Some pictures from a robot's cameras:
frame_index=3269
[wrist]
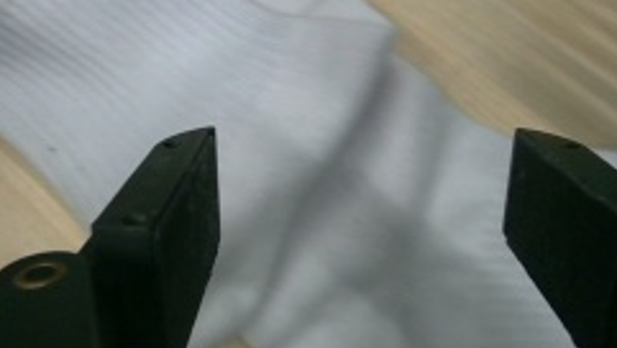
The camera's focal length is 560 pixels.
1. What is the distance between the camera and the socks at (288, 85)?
around 142 mm
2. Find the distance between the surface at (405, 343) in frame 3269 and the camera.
around 145 mm
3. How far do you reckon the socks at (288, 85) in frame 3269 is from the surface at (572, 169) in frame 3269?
around 77 mm
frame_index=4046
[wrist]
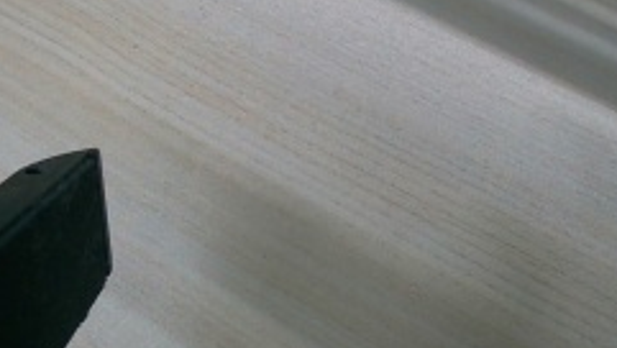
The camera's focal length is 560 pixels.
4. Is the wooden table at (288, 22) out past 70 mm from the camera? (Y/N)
Y
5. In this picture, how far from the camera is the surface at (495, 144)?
around 124 mm
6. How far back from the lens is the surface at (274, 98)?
around 130 mm
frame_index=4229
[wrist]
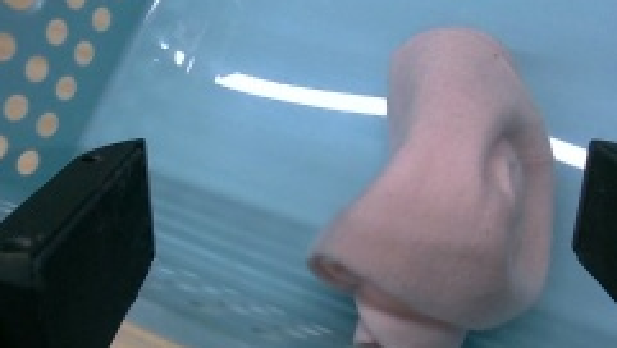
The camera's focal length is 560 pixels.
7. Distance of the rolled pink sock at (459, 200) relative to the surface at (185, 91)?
around 129 mm
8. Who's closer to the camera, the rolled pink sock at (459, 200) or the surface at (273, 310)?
the rolled pink sock at (459, 200)
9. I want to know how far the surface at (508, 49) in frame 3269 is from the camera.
around 152 mm
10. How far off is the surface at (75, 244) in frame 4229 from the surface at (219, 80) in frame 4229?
around 152 mm
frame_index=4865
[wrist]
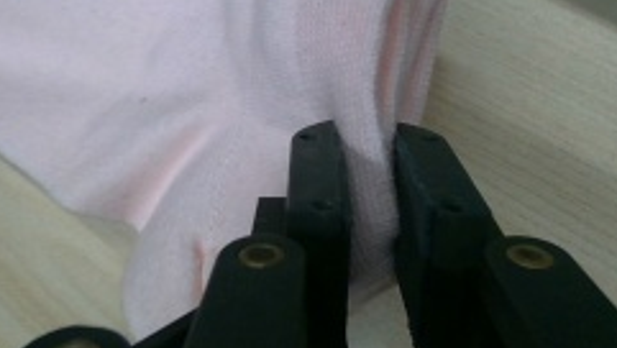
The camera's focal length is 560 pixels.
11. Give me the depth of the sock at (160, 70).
around 138 mm
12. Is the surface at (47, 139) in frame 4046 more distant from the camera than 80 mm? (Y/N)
Y
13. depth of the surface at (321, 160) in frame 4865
around 88 mm
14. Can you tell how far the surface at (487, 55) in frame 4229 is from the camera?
around 154 mm
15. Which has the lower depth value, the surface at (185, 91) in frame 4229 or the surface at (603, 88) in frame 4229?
the surface at (603, 88) in frame 4229
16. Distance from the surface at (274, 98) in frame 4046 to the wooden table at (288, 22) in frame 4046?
around 20 mm
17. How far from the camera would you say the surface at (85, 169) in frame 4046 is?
around 80 mm
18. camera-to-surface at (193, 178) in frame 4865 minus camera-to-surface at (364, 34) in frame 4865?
around 27 mm
